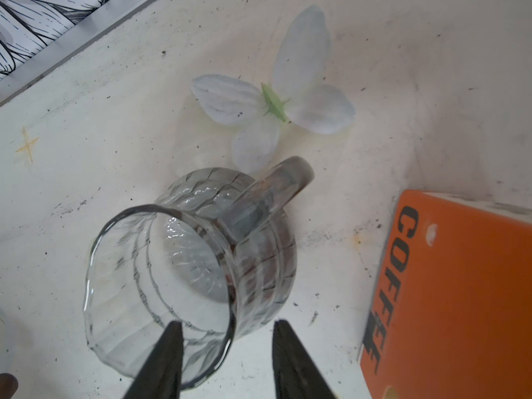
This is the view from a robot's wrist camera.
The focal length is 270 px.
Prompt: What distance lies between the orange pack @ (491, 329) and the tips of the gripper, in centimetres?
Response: Looks like 8.1 centimetres.

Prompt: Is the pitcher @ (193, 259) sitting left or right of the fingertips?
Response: From what I can see, left.

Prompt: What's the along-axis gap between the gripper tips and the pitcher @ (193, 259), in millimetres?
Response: Roughly 106 millimetres ahead of the tips.

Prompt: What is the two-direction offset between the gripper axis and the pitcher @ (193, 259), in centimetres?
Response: It's 2.5 centimetres to the left and 6.2 centimetres down.

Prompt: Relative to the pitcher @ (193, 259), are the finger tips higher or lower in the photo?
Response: The finger tips are lower in the photo.

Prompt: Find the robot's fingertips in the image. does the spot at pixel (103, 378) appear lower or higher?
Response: The spot at pixel (103, 378) is lower in the image.

